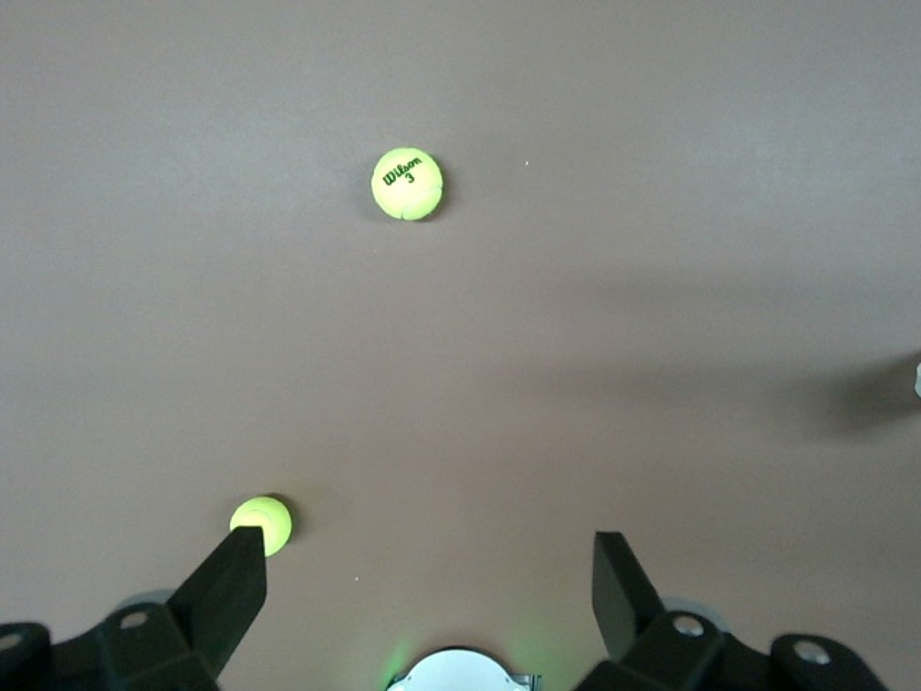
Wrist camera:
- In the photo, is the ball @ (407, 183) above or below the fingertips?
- The ball @ (407, 183) appears above the fingertips in the photo.
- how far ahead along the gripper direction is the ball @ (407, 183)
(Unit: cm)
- 37.7 centimetres forward.
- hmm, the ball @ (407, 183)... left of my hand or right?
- The answer is left.
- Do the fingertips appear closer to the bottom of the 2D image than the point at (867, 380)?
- Yes.
